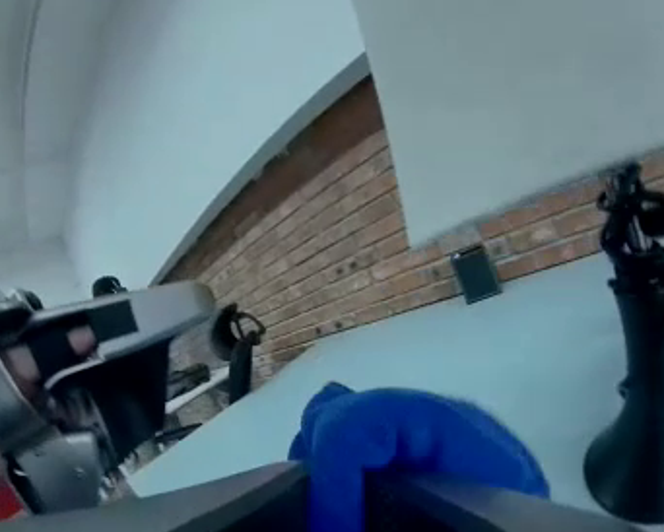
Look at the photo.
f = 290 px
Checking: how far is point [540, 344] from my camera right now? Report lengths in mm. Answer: 365
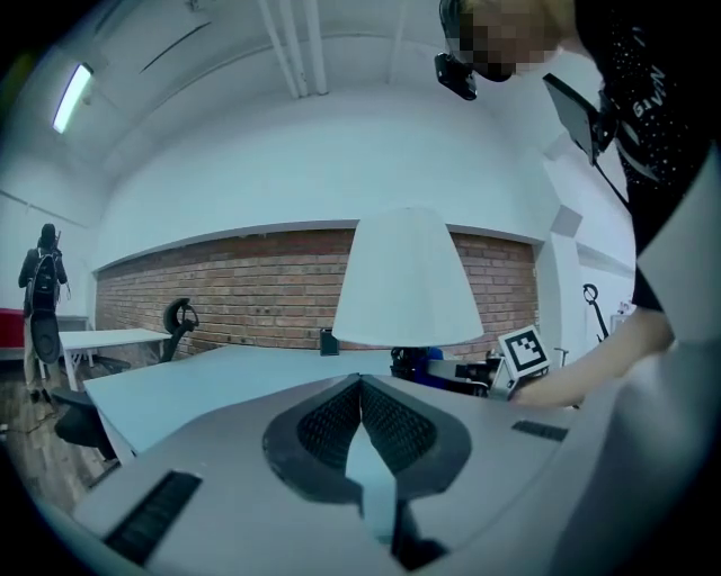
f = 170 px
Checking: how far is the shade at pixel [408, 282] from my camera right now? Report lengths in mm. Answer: 182
